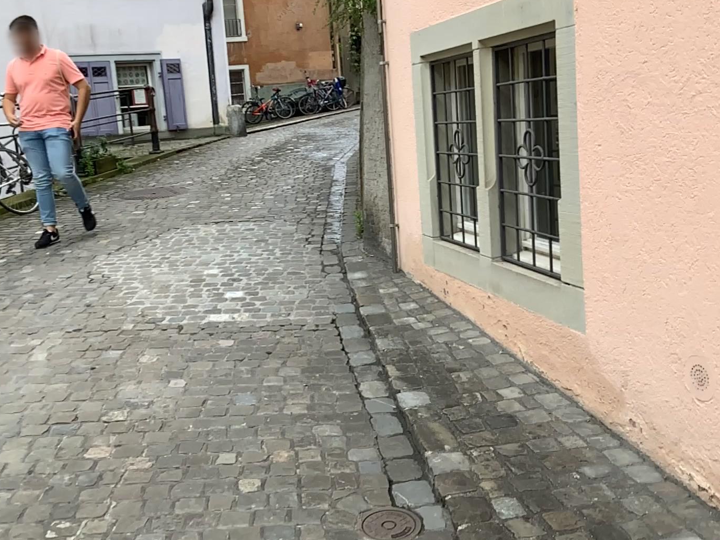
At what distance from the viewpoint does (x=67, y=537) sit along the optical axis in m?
2.43

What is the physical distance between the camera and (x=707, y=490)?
2.42 meters

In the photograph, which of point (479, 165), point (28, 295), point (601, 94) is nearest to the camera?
point (601, 94)

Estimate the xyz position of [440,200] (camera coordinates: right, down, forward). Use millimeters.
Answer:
(405, -352, 4249)

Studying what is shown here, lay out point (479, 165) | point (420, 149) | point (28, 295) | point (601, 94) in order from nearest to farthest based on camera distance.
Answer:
point (601, 94), point (479, 165), point (420, 149), point (28, 295)

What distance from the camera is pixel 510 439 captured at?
2.85 meters

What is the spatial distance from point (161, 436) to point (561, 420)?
1426 mm

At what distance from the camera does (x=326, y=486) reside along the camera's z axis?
270 centimetres

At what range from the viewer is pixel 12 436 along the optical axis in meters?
3.06

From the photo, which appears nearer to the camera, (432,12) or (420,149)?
(432,12)

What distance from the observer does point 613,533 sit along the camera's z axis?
2315 millimetres

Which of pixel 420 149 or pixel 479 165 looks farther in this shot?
pixel 420 149

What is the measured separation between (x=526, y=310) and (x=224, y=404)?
4.08 ft

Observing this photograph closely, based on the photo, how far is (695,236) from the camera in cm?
229

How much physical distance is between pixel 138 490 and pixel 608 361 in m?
1.58

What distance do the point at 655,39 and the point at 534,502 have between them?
135cm

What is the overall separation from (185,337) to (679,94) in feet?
8.39

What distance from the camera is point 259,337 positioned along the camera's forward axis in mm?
3968

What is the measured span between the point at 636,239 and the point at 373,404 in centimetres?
119

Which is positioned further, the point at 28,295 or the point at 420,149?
the point at 28,295

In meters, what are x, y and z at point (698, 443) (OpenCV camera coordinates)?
(0.94, 0.48, 2.40)

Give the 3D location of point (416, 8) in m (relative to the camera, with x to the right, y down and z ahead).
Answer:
(0.28, -1.27, 4.02)

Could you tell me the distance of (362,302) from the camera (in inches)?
172
